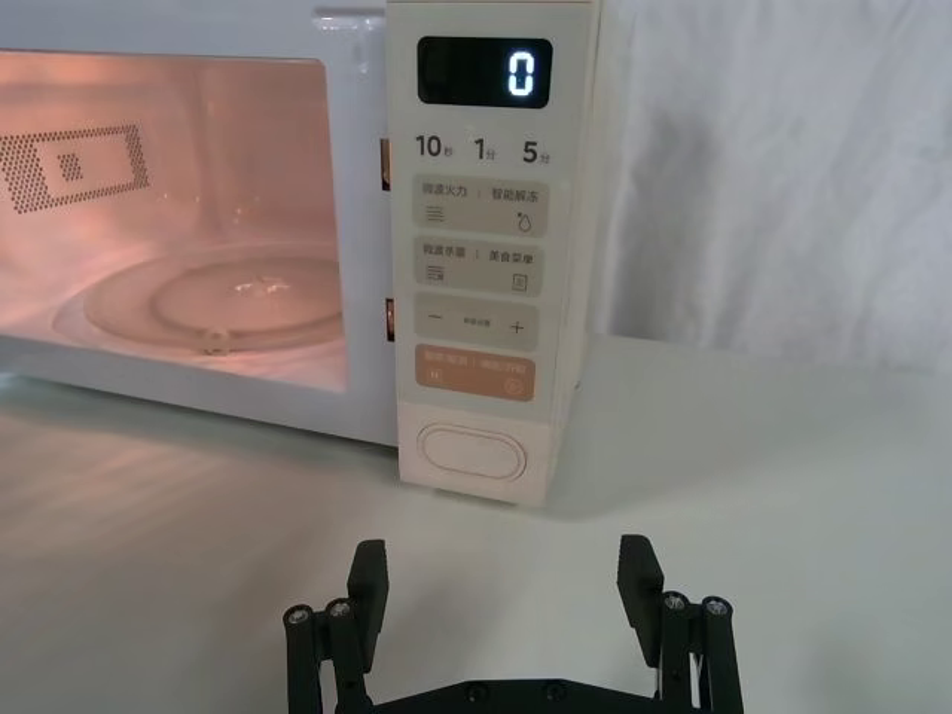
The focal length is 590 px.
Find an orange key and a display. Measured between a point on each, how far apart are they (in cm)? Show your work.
Orange key: pixel (470, 374), depth ~ 28.3 cm
Display: pixel (484, 72), depth ~ 22.4 cm
Gap across the image ~ 11.7 cm
Depth gap = 28.3 - 22.4 = 5.9 cm
Total distance = sqrt(gap across the image**2 + depth gap**2) = sqrt(11.7**2 + 5.9**2) = 13.1 cm
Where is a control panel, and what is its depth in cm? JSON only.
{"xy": [473, 452], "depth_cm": 30.3}
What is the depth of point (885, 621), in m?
0.268
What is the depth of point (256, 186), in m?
0.601
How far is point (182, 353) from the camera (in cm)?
38.0
